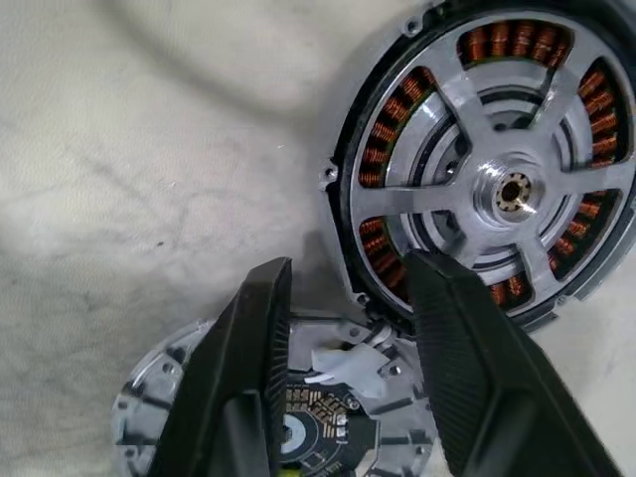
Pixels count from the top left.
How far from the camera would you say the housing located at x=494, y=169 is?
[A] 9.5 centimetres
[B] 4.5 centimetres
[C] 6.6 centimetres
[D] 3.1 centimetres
[A]
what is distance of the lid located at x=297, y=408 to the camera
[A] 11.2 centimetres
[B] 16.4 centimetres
[A]
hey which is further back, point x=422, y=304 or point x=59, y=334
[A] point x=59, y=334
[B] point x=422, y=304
[A]
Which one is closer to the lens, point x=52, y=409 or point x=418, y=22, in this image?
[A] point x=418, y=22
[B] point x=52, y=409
[A]
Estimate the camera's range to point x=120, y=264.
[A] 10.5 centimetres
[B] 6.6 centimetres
[A]
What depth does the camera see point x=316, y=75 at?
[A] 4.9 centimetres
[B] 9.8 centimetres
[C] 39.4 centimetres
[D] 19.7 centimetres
[B]
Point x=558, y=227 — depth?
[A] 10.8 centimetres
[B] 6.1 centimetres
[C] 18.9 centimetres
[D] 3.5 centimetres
[A]
